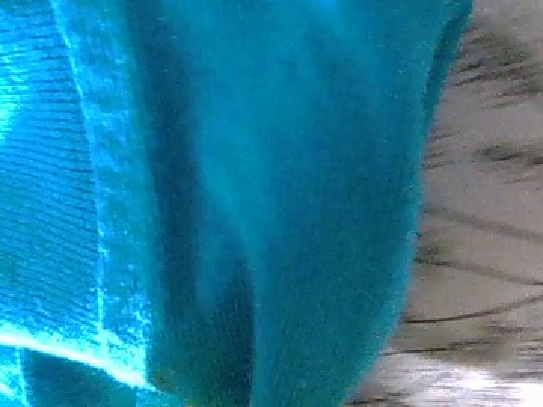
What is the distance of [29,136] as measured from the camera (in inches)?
3.69

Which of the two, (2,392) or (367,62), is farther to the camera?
(2,392)

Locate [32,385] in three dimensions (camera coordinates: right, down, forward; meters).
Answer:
(-0.050, 0.038, 0.122)

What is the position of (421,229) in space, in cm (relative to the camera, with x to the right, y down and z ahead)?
(2.3, 0.4, 9.0)

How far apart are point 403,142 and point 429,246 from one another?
23 mm

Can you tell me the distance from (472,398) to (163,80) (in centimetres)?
7.1

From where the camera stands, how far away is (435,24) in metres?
0.071

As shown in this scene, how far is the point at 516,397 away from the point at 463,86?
0.051 meters

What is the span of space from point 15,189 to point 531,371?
0.087 m

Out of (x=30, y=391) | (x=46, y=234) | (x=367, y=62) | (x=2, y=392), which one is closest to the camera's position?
(x=367, y=62)

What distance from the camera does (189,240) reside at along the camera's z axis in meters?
0.085

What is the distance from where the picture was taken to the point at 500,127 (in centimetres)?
7.8

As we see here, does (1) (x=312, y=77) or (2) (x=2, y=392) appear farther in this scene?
(2) (x=2, y=392)

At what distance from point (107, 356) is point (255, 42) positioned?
5.3 centimetres

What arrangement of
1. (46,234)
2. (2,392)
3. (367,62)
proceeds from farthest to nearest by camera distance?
(2,392) → (46,234) → (367,62)

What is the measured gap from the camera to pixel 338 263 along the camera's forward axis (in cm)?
7.6

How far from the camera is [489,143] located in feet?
0.261

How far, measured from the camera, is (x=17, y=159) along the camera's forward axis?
0.095 metres

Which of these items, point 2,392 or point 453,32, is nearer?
point 453,32

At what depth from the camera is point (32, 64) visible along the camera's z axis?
0.293 ft

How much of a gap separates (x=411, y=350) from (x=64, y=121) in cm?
6.8

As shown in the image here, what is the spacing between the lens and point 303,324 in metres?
0.077

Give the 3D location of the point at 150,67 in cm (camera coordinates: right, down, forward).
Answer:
(-1.7, -1.9, 8.1)
